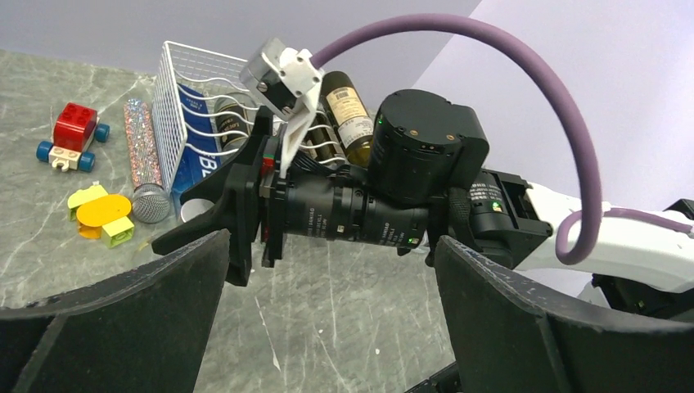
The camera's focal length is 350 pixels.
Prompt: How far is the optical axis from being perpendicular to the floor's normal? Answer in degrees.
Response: 39

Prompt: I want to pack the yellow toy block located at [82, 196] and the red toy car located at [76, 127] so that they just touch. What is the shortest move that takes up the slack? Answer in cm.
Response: 4.1

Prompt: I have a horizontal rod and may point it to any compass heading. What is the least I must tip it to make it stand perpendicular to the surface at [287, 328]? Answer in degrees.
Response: 90

